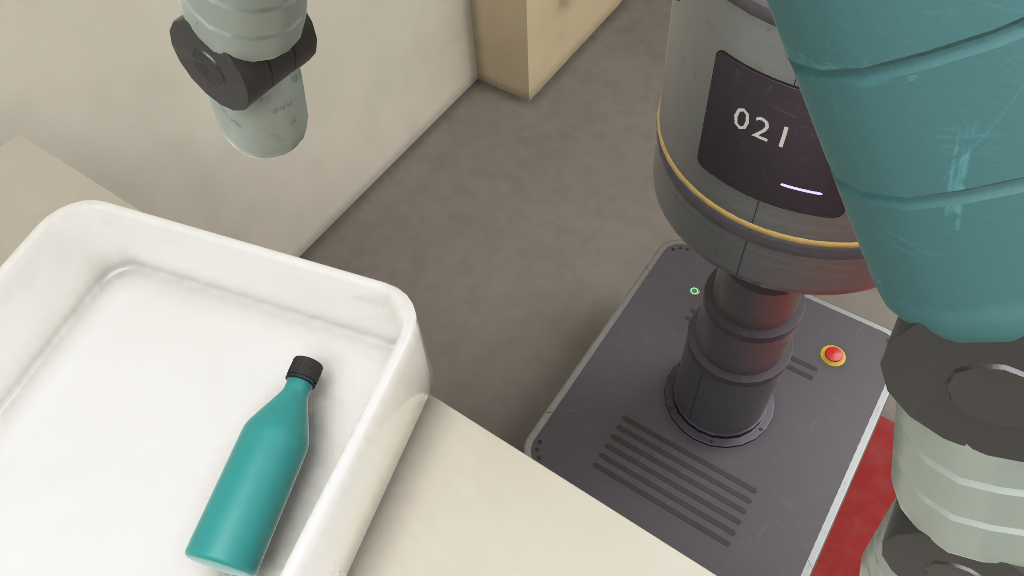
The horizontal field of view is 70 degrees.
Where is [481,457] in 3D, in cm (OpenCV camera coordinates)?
(-3.1, 17.4, 74.8)

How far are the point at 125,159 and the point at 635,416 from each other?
1089mm

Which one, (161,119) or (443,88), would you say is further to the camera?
(443,88)

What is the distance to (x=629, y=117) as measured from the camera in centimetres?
222.4

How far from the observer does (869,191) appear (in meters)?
0.082

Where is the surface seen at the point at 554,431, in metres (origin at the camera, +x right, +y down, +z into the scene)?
(0.081, 0.274, 1.386)

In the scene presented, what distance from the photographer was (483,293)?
1895 millimetres

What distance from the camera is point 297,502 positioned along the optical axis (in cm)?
71.2

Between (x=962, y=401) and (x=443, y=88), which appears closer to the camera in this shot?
(x=962, y=401)

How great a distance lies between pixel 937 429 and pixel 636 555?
0.634 meters

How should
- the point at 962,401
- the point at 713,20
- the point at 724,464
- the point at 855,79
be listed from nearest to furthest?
the point at 855,79 → the point at 962,401 → the point at 713,20 → the point at 724,464

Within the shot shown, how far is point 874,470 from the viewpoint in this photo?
62.25 inches

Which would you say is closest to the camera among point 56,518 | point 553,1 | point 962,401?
point 962,401

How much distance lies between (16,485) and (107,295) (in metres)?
0.228

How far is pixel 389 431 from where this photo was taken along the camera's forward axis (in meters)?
0.692

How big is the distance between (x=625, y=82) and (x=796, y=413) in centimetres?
130.7

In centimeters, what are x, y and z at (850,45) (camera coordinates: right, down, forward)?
(3.3, -2.3, 7.0)

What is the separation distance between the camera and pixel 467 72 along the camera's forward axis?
227.7 centimetres

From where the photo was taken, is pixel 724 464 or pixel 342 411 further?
pixel 724 464

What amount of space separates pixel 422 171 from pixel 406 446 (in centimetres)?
147.8

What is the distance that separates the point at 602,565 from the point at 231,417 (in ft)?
1.339

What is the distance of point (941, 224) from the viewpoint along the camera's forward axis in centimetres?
7.8

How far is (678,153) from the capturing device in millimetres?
775
